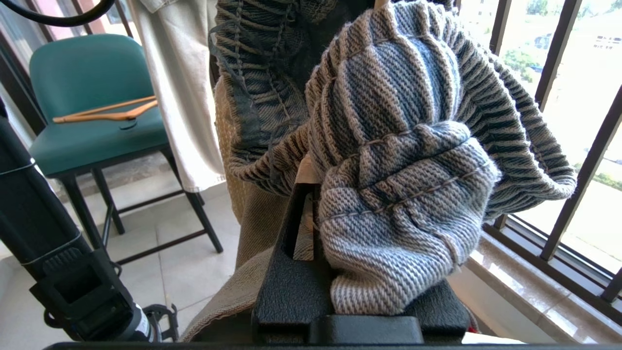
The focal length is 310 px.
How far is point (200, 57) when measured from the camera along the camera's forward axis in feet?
2.704

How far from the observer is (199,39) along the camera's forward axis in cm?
80.8

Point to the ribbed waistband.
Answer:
(403, 194)
